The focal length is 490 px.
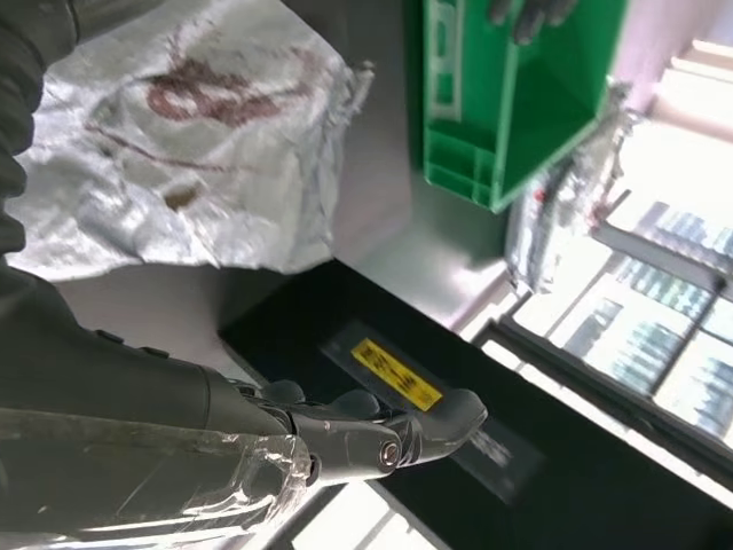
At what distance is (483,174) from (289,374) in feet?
1.114

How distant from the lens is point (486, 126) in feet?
1.878

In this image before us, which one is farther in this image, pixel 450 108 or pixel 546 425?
pixel 450 108

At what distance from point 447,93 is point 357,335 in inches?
12.34

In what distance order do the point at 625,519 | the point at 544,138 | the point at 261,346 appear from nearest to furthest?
the point at 625,519 → the point at 261,346 → the point at 544,138

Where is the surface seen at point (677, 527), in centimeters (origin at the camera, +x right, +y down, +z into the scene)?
(20.4, 16.6, 32.3)

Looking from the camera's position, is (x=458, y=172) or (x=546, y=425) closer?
(x=546, y=425)

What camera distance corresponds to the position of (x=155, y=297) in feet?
1.336

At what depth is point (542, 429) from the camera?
378 mm

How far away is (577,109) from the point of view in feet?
2.499

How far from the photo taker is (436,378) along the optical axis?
420 mm

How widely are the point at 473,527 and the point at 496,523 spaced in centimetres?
1.6

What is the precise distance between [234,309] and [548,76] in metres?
0.607

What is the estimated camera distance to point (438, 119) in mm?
608

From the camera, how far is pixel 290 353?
458 millimetres

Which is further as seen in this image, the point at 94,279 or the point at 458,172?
the point at 458,172

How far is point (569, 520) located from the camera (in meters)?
0.332

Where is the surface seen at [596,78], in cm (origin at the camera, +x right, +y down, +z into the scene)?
(33.5, -28.7, 72.6)

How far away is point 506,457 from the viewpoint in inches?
14.45

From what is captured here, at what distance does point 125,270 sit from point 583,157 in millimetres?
745

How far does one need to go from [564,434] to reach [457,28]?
1.370ft

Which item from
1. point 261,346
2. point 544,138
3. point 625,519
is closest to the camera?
point 625,519

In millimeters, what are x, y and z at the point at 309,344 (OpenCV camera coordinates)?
(-53, 65, 462)
